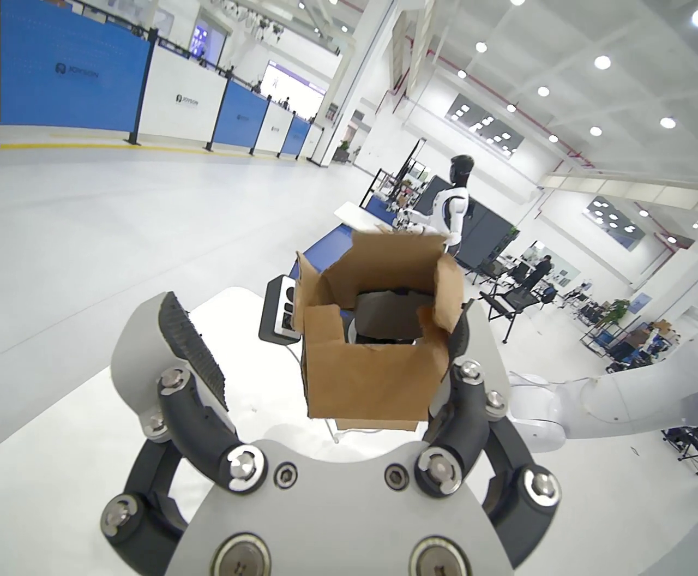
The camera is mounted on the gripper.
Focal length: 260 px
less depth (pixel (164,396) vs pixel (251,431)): pixel (164,396)
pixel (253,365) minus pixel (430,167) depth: -21 feet
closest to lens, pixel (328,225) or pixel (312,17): pixel (328,225)
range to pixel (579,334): 19 feet
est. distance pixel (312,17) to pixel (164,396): 24 feet
